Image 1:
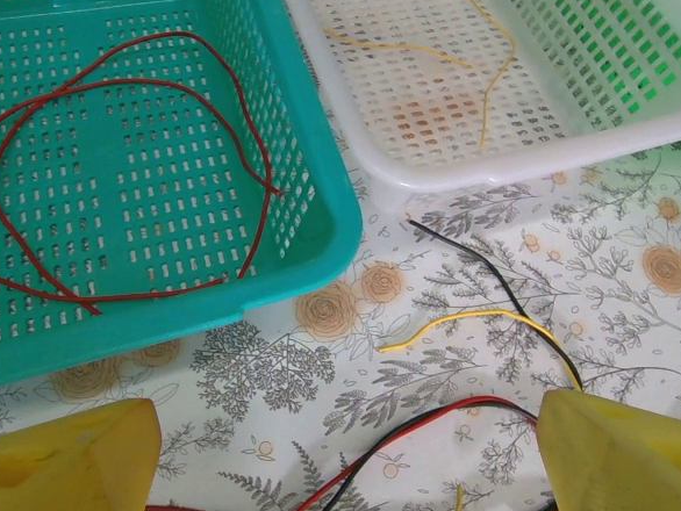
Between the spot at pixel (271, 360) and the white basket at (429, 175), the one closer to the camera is the white basket at (429, 175).
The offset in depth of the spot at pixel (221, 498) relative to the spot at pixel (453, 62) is -142 mm.
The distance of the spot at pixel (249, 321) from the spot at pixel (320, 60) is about 160 mm.
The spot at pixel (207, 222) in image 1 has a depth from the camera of 307 mm.
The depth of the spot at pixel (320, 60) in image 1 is 240 mm.
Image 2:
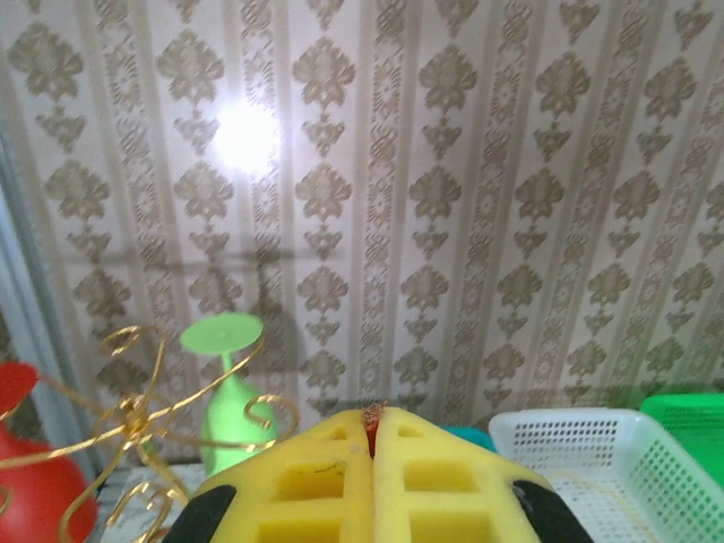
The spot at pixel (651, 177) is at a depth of 585 mm.
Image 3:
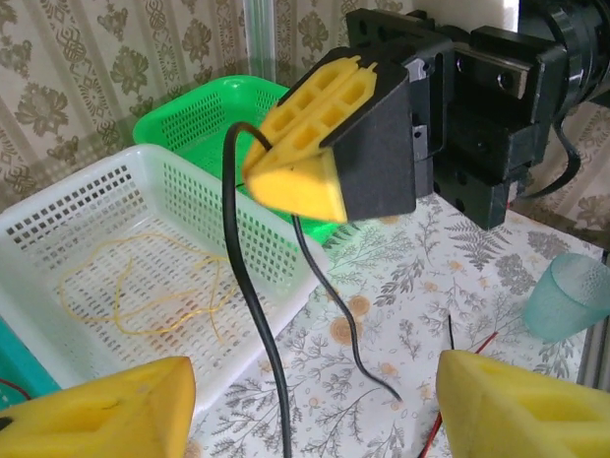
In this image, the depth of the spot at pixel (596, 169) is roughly 569 mm.
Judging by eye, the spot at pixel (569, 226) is 648 mm from the camera.
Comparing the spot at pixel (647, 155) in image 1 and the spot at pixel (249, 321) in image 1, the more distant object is the spot at pixel (647, 155) in image 1.
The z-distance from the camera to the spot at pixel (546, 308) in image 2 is 657 mm.
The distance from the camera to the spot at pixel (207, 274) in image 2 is 569 mm.
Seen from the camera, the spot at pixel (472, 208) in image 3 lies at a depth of 152 mm.
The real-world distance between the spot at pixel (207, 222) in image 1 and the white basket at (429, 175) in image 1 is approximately 161 mm.
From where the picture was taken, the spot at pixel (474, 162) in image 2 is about 547 mm away.
